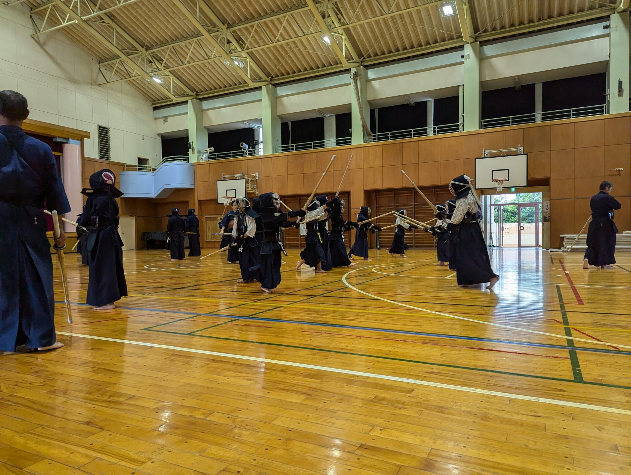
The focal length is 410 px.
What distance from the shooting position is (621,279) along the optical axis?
6.98 meters

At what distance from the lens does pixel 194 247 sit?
15.9 m

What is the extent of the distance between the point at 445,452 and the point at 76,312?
4.74 m

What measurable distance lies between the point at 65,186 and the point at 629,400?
21703 millimetres

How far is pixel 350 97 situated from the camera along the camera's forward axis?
65.2ft

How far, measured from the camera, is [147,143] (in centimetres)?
2527

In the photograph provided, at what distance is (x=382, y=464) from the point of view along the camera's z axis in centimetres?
158

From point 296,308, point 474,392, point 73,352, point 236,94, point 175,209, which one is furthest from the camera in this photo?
point 236,94

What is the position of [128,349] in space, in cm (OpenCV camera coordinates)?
(-151, 90, 332)

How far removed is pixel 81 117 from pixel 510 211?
22.5 m

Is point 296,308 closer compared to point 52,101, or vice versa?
point 296,308

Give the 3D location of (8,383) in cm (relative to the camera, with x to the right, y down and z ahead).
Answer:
(-190, 91, 255)

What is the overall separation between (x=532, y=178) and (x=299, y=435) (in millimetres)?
17366

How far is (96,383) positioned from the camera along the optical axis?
8.35 feet

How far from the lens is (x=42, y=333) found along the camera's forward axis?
323cm

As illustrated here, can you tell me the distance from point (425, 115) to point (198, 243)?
39.4 ft

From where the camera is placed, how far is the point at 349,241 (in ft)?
64.0

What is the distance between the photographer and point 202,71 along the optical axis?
2164 centimetres

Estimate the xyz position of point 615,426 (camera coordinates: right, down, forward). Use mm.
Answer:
(1322, 836, 1819)

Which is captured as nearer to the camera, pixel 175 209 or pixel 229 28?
pixel 175 209

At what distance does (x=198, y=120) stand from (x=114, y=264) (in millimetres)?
20185

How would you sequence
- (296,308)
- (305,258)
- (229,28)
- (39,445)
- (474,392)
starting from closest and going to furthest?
(39,445)
(474,392)
(296,308)
(305,258)
(229,28)

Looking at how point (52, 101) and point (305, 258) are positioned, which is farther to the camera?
point (52, 101)
